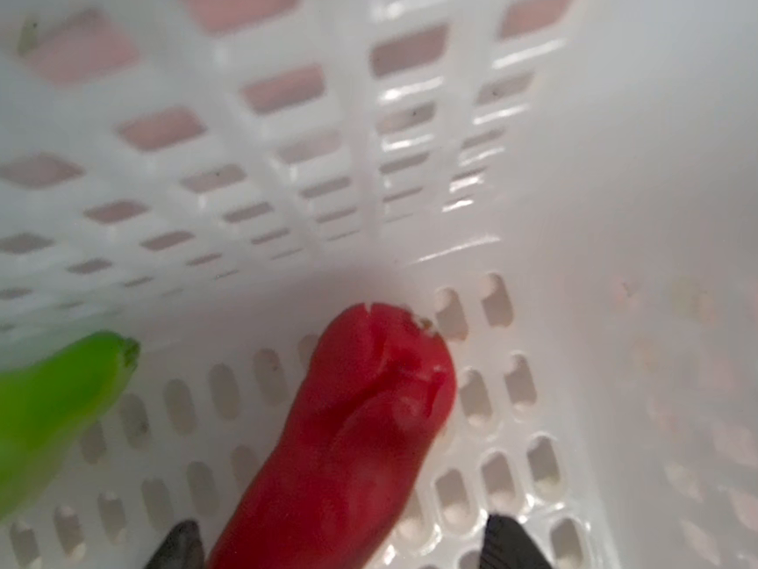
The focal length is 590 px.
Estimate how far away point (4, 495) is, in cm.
9.8
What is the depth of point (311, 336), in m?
0.124
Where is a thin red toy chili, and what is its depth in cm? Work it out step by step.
Pixel: (325, 500)
Endpoints: (258, 473), (385, 537)
Apparent size = √((385 − 258)² + (537 − 473)²) = 142 px
Real size ≈ 2.5 cm
Depth = focal length × real size ÷ apparent size = 590 × 2.5 ÷ 142 = 10.4 cm
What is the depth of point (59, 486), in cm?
12.5
